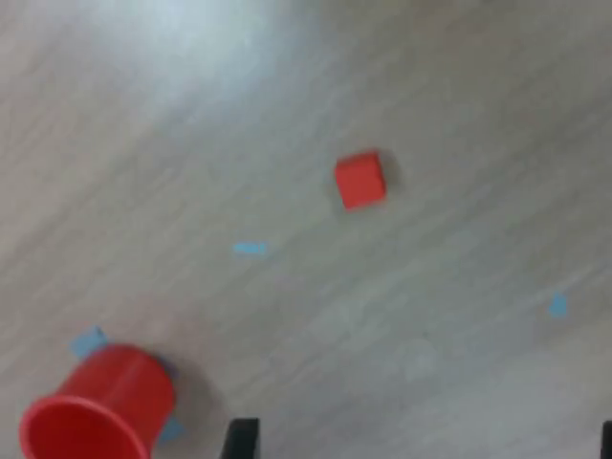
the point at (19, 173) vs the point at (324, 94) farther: The point at (19, 173)
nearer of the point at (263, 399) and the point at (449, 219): The point at (449, 219)
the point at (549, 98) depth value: 338 millimetres
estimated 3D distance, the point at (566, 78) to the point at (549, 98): 14 millimetres
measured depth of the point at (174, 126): 379 millimetres
